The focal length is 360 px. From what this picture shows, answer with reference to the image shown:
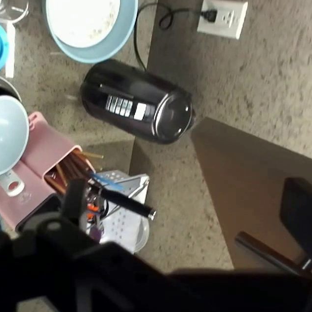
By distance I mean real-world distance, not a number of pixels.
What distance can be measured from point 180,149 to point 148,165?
0.422 ft

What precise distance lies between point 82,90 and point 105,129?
0.625 feet

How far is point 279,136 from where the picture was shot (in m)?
0.755

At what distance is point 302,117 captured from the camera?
72.0cm

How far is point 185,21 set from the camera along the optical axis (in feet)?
2.859

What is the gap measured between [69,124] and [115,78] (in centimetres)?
16.8

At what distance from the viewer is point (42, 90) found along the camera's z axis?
79.0 centimetres

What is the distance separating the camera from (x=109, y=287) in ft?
0.273

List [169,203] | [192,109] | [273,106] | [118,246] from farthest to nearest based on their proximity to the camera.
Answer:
[169,203]
[192,109]
[273,106]
[118,246]

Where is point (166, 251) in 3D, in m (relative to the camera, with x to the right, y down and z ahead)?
(0.028, 0.265, 1.015)

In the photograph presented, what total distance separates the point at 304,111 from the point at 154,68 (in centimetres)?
40.5

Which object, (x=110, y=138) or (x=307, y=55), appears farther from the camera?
(x=110, y=138)

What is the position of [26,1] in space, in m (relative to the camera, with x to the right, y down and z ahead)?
(-0.254, -0.303, 0.689)

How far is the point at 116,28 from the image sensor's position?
2.605 feet

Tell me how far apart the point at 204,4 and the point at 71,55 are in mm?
330

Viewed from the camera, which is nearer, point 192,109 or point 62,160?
point 62,160

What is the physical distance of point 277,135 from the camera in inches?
29.79

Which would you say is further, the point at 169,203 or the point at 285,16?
the point at 169,203

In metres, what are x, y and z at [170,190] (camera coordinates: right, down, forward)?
(0.039, 0.092, 0.975)

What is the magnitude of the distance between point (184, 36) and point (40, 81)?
1.178ft

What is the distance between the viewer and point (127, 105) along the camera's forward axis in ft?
2.311

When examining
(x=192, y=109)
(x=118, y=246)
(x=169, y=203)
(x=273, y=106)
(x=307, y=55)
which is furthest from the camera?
(x=169, y=203)

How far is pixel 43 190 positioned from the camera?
64.3 centimetres
